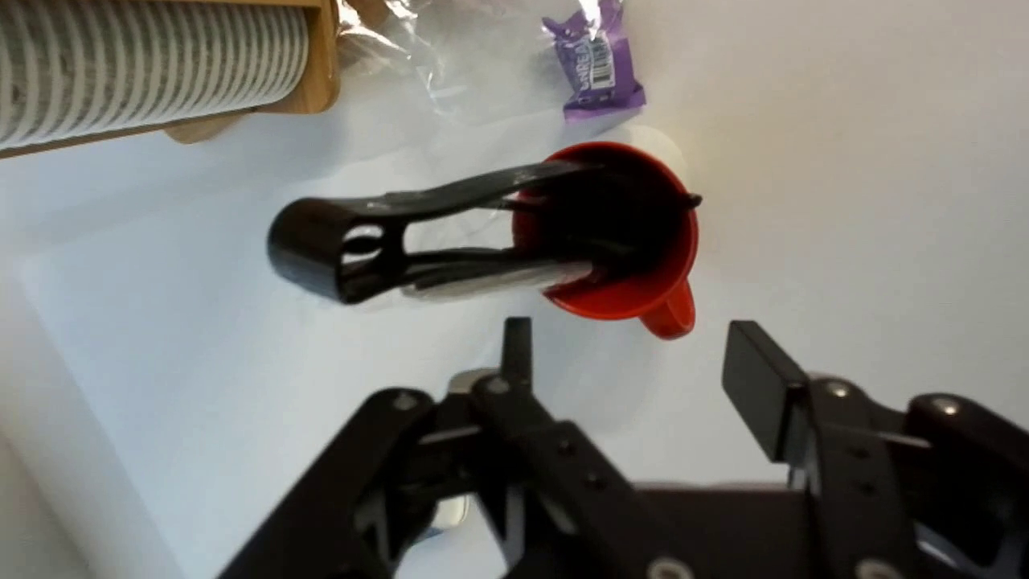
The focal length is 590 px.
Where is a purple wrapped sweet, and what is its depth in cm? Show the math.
Position in the image: (597, 67)
Edge pixels: (560, 65), (630, 48)
Size in the image = √((630 − 560)² + (65 − 48)²) = 72 px
Actual size ≈ 4.0 cm
Depth = focal length × actual size / size in the image = 590 × 4.0 / 72 = 32.8 cm
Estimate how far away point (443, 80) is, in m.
0.369
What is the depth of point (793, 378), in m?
0.131
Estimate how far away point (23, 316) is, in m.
0.605
